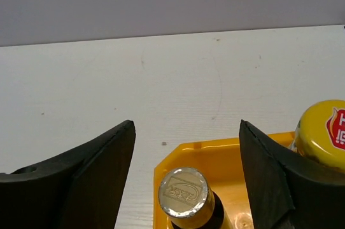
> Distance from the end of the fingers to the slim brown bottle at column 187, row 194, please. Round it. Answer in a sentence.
Measured from the fingertips, the slim brown bottle at column 187, row 194 is 4 centimetres away.
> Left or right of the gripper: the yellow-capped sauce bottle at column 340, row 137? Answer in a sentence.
Measured against the claw, the yellow-capped sauce bottle at column 340, row 137 lies right.
